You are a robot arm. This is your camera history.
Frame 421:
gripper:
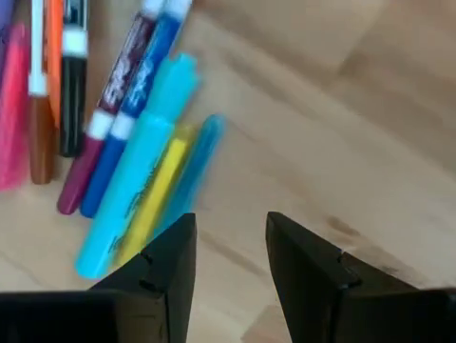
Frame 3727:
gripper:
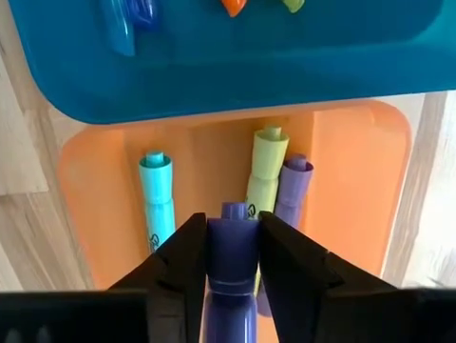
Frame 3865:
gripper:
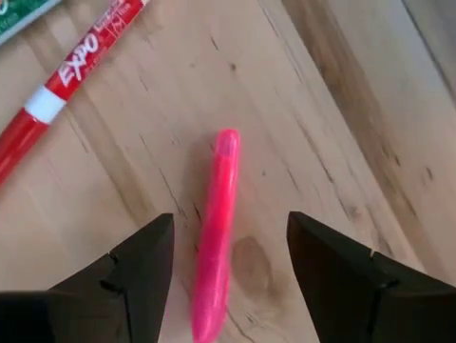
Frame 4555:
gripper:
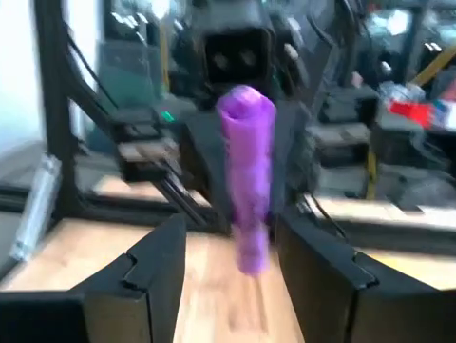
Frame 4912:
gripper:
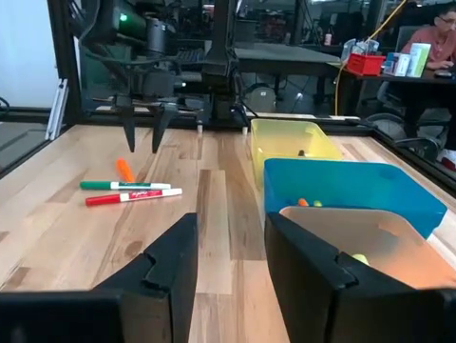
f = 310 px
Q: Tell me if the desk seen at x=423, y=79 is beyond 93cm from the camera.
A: yes
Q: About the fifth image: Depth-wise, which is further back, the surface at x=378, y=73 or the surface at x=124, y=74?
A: the surface at x=378, y=73
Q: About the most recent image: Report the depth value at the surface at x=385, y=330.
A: 4.7cm
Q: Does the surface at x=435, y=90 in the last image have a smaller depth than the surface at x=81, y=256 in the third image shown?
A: no
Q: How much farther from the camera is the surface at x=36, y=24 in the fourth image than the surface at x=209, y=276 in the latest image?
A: 7.1cm
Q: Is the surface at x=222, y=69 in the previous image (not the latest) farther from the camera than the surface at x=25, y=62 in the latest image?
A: no
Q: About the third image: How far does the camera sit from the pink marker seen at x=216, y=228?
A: 12.5cm
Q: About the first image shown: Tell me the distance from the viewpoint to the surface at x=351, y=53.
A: 13.9cm
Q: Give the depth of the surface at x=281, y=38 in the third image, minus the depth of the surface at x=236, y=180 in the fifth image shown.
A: -39.4cm
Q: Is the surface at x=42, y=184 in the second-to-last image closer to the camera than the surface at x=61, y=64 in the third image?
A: no
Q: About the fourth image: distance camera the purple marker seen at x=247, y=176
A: 13.0cm
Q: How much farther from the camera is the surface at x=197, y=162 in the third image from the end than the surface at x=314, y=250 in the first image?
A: 5.3cm
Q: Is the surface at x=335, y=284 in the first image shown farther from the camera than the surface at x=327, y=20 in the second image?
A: no
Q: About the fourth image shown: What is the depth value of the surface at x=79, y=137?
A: 46.9cm
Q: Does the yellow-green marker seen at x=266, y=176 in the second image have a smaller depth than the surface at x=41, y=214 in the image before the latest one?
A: yes
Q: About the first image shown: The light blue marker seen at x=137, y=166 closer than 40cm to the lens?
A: yes
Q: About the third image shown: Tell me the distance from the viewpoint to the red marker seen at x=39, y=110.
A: 11.3cm
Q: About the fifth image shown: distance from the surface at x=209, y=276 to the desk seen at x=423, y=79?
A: 248.1cm
